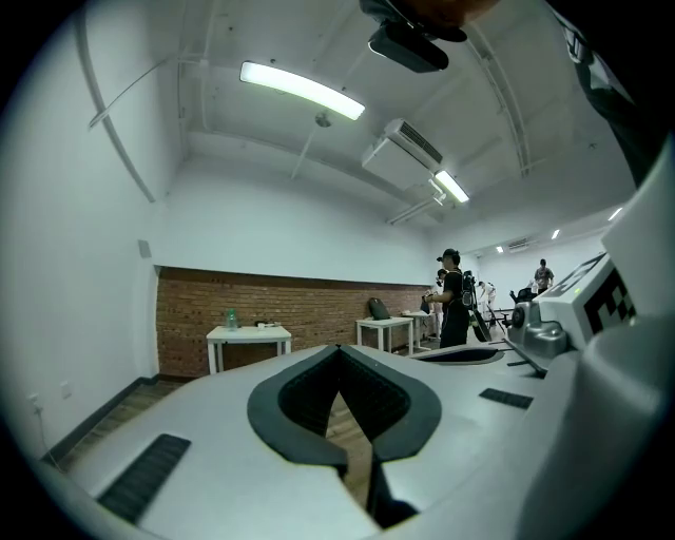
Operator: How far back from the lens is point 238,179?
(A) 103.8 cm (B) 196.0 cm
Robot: (B)
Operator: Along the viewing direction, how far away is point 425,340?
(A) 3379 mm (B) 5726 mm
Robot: (A)
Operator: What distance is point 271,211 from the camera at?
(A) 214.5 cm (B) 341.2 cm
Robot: (A)
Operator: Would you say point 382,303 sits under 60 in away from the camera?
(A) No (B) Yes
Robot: (A)
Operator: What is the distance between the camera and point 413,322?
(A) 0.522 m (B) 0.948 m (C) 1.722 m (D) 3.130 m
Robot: (D)
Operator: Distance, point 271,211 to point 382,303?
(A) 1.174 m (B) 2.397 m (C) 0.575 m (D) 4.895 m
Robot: (B)
